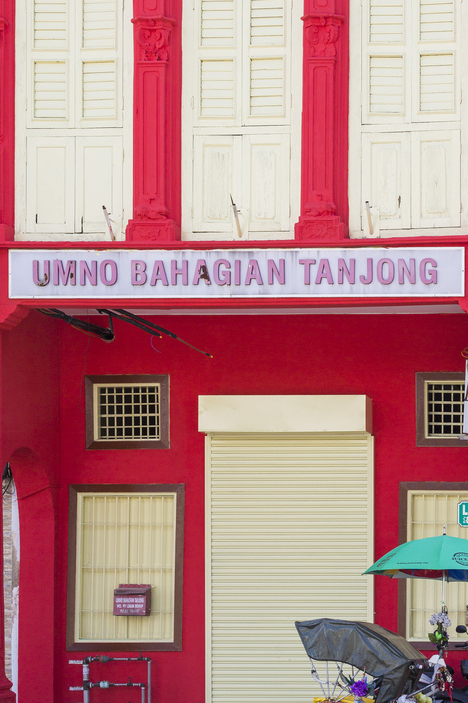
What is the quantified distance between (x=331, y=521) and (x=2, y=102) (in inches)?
242

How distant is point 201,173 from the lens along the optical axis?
55.3 ft

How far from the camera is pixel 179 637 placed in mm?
18635

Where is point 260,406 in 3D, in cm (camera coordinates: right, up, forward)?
(31, -65, 1836)

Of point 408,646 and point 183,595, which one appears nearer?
point 408,646

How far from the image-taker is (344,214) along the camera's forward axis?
16564 millimetres

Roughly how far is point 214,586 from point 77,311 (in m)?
3.62

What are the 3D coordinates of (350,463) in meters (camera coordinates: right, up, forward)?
(1.38, -1.32, 18.46)

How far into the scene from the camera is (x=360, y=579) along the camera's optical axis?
18333 mm

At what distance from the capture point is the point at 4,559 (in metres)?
19.3

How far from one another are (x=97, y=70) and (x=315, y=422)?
4.76 meters

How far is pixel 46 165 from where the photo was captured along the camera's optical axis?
17.0 metres

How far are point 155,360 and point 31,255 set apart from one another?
9.51 feet

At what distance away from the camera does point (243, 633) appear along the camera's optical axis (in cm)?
1843

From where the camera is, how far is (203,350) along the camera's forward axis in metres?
18.9

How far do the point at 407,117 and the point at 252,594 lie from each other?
5.91 m

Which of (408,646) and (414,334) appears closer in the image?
(408,646)

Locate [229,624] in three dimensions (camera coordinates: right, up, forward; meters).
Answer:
(-0.05, -3.20, 18.46)

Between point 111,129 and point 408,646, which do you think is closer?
point 408,646

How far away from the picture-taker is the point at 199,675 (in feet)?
60.8

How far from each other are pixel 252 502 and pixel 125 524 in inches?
64.2
